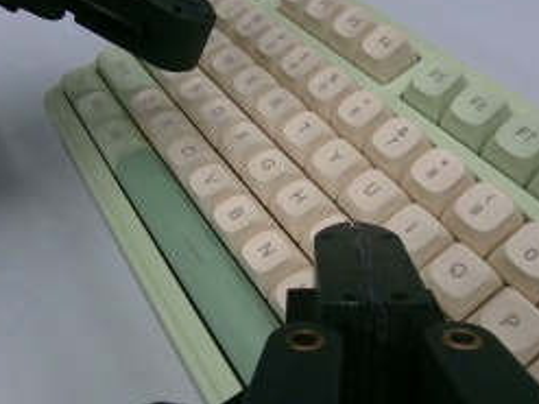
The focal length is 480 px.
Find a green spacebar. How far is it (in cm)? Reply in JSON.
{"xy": [238, 317], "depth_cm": 13.9}
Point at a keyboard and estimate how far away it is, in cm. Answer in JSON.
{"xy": [330, 125], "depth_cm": 17.7}
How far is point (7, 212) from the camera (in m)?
0.22
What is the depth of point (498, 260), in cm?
13.1
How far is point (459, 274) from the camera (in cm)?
13.1
